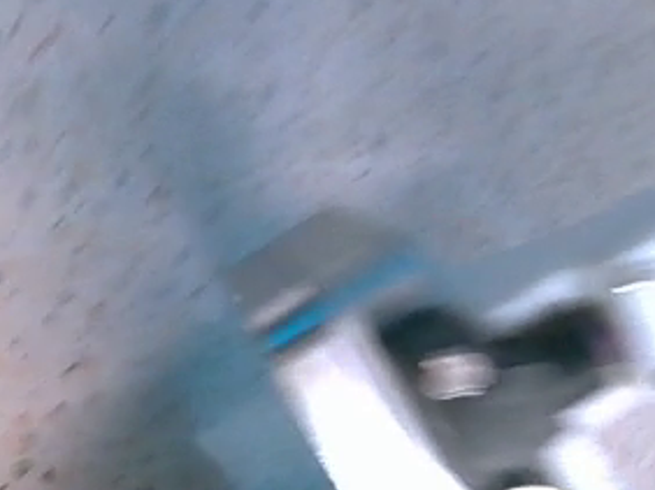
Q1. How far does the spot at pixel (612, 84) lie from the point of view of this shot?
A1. 327mm

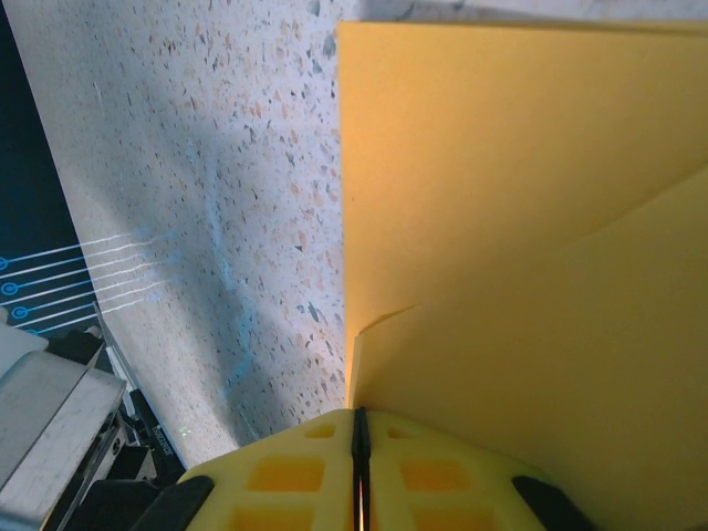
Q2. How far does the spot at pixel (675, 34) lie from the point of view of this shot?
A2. 38mm

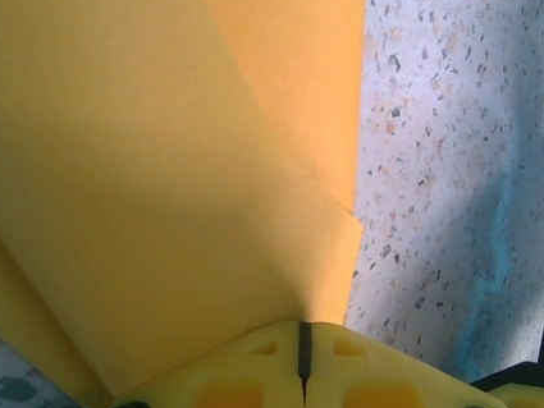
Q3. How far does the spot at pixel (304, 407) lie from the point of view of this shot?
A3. 65mm

